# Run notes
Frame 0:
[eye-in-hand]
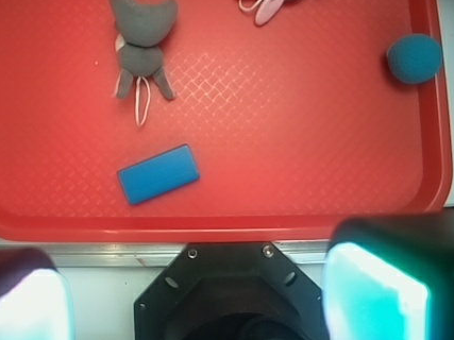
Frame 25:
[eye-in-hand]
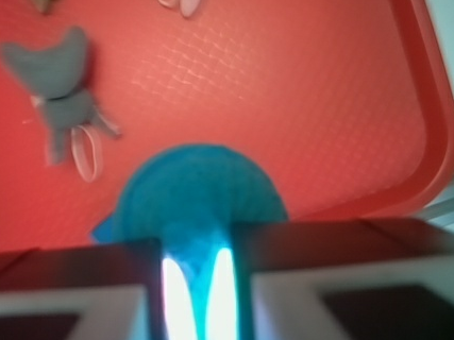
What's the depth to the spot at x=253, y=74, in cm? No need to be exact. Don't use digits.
Twenty-six centimetres.

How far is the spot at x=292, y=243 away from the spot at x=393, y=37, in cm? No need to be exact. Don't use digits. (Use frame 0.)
Twenty-one centimetres.

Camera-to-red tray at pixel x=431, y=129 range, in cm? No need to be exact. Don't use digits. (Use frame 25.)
Twenty-seven centimetres.

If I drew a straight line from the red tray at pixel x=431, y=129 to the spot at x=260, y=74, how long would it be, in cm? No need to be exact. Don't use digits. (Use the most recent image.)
Fourteen centimetres.

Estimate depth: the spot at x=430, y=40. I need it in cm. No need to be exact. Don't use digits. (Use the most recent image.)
Twenty-five centimetres.

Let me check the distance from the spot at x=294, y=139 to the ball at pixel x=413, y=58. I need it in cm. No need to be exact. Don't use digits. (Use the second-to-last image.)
Twelve centimetres.

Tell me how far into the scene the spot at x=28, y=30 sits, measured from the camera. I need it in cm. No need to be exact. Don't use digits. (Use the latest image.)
Twenty-five centimetres.

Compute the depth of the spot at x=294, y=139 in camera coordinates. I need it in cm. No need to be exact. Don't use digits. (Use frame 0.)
Thirty-one centimetres.

